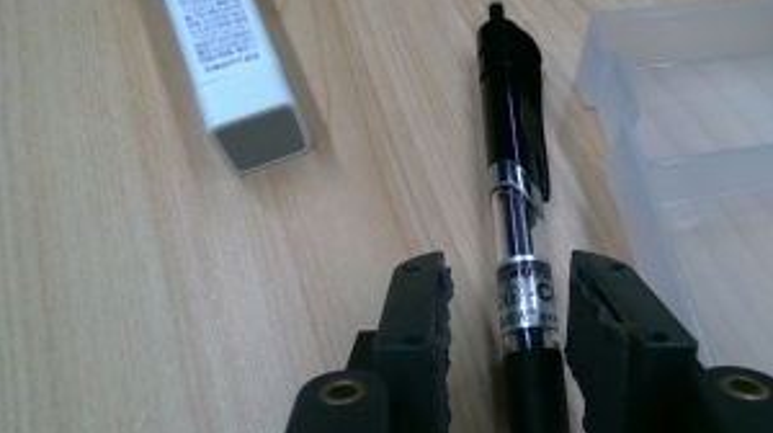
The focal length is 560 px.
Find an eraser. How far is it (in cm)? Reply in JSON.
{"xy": [253, 122], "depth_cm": 12.0}
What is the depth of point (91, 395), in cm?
11.3
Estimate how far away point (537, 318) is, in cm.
9.7
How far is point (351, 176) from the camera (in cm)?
13.5
